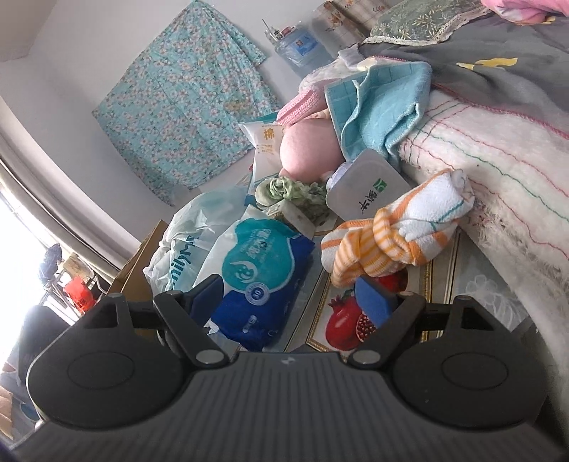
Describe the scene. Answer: A tilted view of a cluttered room shows a black gripper at the bottom, in front of a surface holding an orange and white striped cloth, plastic packaging and other items. Layered bedding rises on the right, with a light blue cloth and something pink near its edge. A teal patterned curtain hangs on the pale wall behind, and bright light comes in at the left.
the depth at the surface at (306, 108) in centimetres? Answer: 31.9
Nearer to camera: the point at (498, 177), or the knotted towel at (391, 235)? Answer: point at (498, 177)
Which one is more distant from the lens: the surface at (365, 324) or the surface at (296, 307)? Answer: surface at (296, 307)
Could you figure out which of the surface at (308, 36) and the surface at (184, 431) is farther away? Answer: surface at (308, 36)
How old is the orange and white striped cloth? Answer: The photo can't show how old that cloth is.
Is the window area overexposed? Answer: Yes, the bright area at the left edge is washed out to white.
